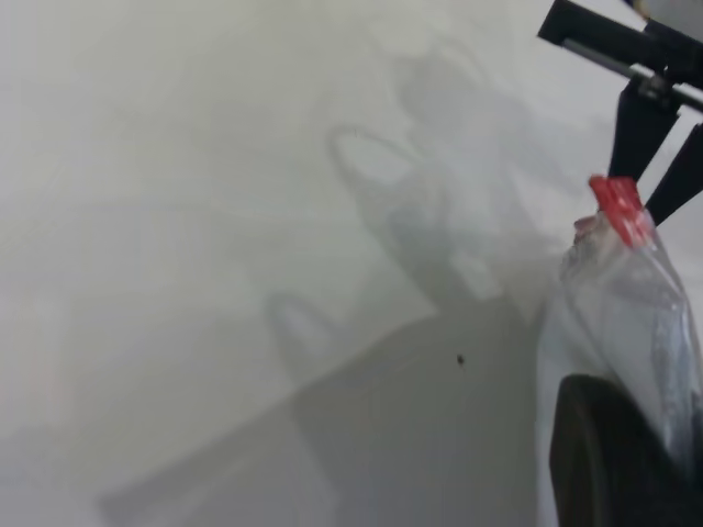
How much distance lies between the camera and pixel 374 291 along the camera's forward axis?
0.963 feet

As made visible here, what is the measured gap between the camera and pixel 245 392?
0.238m

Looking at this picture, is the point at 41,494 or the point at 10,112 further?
the point at 10,112

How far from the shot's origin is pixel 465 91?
42.2 centimetres

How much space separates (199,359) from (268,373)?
0.025 m

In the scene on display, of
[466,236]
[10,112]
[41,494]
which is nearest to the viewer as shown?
[41,494]

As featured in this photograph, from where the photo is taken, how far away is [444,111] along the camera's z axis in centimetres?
39.8

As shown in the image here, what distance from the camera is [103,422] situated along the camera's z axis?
21.0cm

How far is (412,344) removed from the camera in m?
0.290

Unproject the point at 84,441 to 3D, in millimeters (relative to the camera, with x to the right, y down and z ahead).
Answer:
(-83, 51, 204)

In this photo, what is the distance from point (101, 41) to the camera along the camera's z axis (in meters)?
0.282

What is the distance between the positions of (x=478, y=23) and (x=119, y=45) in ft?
0.910

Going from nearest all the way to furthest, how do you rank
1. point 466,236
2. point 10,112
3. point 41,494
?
point 41,494, point 10,112, point 466,236

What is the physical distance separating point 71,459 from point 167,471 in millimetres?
28

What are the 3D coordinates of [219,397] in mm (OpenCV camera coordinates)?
(-48, 44, 232)

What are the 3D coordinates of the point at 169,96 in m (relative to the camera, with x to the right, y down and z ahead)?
(-0.080, -0.075, 0.287)

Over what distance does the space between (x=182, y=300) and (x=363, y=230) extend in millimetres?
97

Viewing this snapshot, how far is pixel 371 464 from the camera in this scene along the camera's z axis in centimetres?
24.6

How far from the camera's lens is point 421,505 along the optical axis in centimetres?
25.0

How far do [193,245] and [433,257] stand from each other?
121 mm

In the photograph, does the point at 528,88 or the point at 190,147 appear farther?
the point at 528,88

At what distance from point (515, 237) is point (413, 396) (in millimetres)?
138

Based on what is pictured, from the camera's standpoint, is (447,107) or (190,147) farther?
(447,107)
